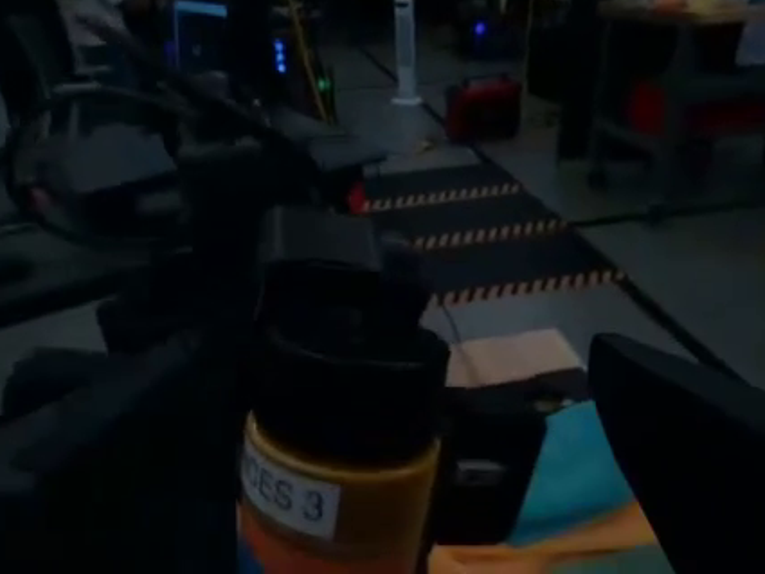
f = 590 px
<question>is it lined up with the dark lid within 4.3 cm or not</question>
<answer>Yes</answer>
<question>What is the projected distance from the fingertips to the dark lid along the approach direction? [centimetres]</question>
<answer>Estimated 0.8 cm.</answer>
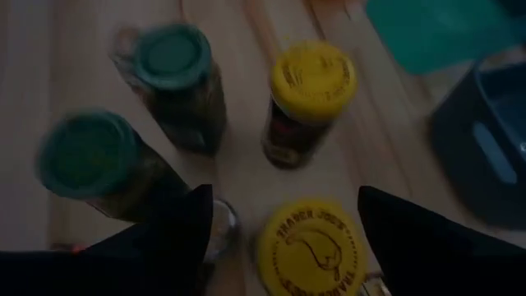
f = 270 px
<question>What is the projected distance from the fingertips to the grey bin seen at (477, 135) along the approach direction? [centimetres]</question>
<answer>Estimated 9.1 cm.</answer>
